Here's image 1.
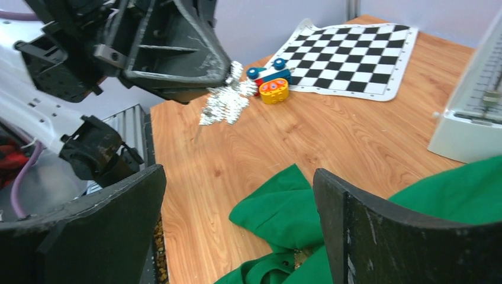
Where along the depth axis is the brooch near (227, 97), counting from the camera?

The brooch near (227, 97) sits about 0.147 metres away.

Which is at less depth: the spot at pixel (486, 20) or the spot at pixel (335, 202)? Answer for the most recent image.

Looks like the spot at pixel (335, 202).

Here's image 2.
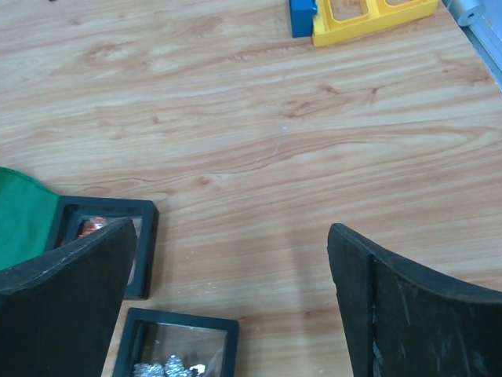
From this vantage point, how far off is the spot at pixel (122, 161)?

The depth is 0.291 metres.

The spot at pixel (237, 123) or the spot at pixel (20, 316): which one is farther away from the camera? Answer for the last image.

It would be the spot at pixel (237, 123).

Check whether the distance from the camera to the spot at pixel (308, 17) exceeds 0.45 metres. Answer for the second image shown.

no

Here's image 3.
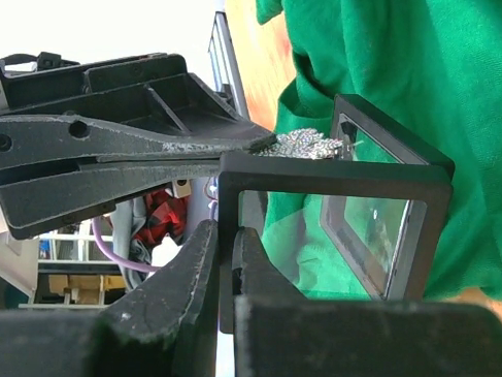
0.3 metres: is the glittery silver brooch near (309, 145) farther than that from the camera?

no

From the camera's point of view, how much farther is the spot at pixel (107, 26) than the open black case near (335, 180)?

0.626 metres behind.

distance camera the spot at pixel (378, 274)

0.155 metres, roughly.

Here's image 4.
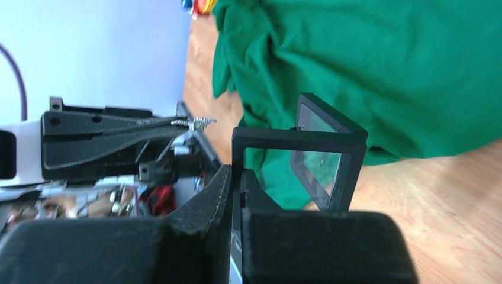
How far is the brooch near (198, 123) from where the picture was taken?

Roughly 0.229 metres from the viewpoint.

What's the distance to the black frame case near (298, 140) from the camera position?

Around 0.128 metres.

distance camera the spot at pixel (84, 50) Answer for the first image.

Roughly 0.267 metres from the viewpoint.

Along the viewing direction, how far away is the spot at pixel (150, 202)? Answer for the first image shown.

0.126 metres.

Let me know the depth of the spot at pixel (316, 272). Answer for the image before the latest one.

I'd say 0.158 metres.

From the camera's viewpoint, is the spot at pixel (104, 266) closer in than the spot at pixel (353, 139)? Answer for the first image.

yes

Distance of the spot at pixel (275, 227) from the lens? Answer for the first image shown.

0.305 metres from the camera.

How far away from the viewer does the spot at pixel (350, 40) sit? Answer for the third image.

0.217 metres or so.

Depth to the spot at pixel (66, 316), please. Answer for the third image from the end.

Somewhere near 0.091 metres.

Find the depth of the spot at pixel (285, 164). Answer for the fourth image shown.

Approximately 0.315 metres.

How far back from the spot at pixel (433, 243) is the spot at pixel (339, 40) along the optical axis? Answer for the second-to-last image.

By about 0.116 metres.

